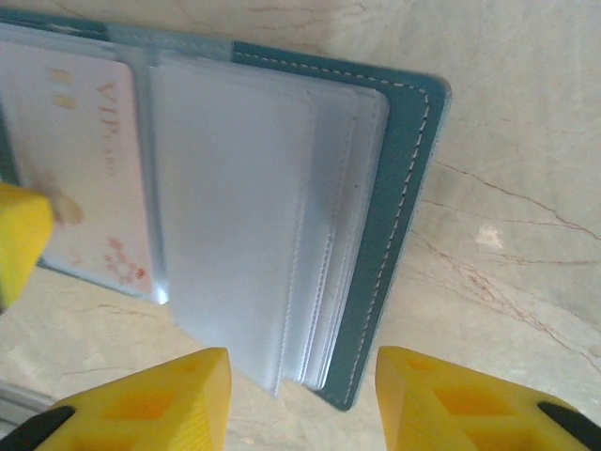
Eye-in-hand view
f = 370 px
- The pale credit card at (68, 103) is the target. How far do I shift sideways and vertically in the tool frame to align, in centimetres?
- The sideways and vertical offset from the gripper's axis to the pale credit card at (68, 103) is 7.6 centimetres to the left and 5.6 centimetres up.
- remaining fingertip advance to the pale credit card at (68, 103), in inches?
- It's 2.2 inches.
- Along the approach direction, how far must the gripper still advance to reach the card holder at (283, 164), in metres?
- The card holder at (283, 164) is 0.026 metres ahead.
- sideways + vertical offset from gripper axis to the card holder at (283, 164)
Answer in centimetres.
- The sideways and vertical offset from the gripper's axis to the card holder at (283, 164) is 0.5 centimetres to the left and 4.4 centimetres up.
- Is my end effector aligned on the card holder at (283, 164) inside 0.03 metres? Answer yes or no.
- no
